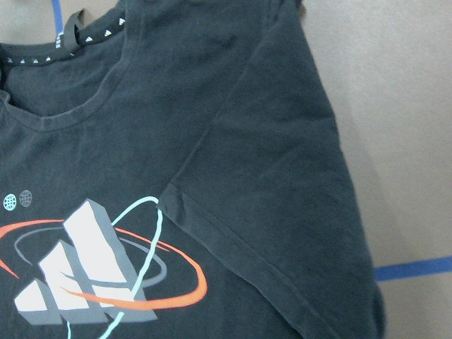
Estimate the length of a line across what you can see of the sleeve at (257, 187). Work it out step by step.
Real size: about 15.1 cm
Opposite edges: (164, 212), (345, 164)
Apparent size = sqrt((345 - 164)^2 + (212 - 164)^2) = 187 px
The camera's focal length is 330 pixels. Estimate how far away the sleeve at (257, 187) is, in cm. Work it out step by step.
Depth = focal length * real size / apparent size = 330 * 15.1 / 187 = 26.6 cm
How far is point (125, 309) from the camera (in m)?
0.280
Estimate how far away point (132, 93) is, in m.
0.306
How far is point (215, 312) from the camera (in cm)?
25.2
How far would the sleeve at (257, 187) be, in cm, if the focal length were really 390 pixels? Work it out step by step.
Depth = focal length * real size / apparent size = 390 * 15.1 / 187 = 31.5 cm
